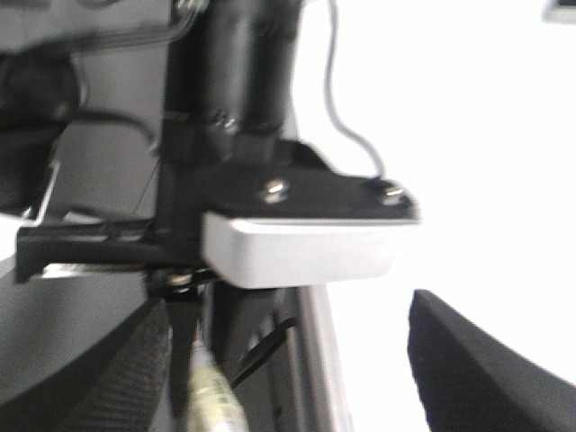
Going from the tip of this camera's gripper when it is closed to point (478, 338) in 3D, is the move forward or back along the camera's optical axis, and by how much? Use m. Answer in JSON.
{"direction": "back", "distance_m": 0.029}

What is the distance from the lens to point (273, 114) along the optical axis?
179mm

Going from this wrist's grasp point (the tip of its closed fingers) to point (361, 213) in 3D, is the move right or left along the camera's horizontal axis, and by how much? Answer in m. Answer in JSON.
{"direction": "right", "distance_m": 0.018}

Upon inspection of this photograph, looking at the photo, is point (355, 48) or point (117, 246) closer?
point (117, 246)

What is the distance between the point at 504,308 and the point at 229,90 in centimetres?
32.9

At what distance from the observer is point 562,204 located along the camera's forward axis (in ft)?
1.43

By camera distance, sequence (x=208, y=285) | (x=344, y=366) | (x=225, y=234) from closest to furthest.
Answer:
(x=225, y=234) → (x=208, y=285) → (x=344, y=366)

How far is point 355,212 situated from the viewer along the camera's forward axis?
0.12 m

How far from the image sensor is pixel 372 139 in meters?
0.56

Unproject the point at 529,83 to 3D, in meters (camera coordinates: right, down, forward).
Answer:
(0.294, -0.153, 0.551)

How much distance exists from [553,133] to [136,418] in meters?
0.53

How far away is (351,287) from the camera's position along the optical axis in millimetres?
434

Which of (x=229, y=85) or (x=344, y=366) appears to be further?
(x=344, y=366)

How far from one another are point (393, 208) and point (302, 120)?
50.2 cm

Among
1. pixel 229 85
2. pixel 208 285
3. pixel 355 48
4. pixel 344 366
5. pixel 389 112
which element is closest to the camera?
pixel 229 85

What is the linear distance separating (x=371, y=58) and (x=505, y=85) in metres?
0.20

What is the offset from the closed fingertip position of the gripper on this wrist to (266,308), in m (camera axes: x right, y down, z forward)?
(-0.012, 0.016, 0.088)

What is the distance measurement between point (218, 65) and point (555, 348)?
0.35 metres

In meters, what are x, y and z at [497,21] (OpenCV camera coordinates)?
(0.299, -0.269, 0.647)

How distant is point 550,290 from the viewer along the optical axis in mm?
385

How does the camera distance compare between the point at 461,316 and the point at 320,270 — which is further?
the point at 320,270

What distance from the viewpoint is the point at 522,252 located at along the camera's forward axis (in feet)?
1.36

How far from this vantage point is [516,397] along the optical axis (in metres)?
0.07

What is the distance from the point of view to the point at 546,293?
15.15 inches

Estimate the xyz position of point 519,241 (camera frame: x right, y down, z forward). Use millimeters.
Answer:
(216, 33, 422)

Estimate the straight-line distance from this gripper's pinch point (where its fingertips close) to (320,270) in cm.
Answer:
1.8

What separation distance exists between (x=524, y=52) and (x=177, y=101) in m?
0.57
